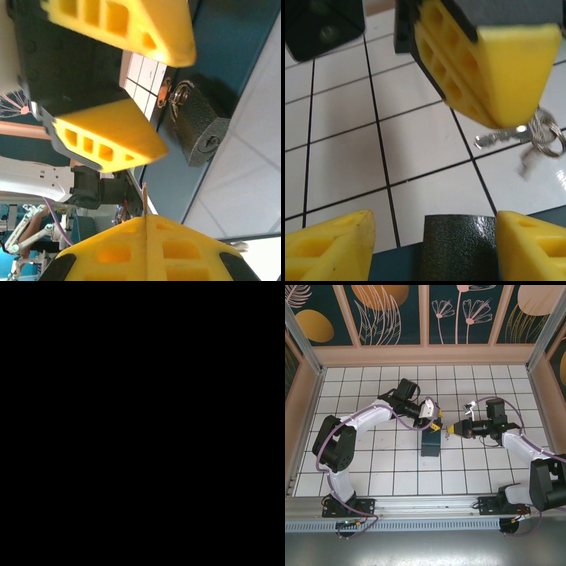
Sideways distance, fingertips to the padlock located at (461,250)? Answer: right by 11 millimetres
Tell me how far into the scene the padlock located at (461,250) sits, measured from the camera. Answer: approx. 99 millimetres
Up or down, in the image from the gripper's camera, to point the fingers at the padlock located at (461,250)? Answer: down
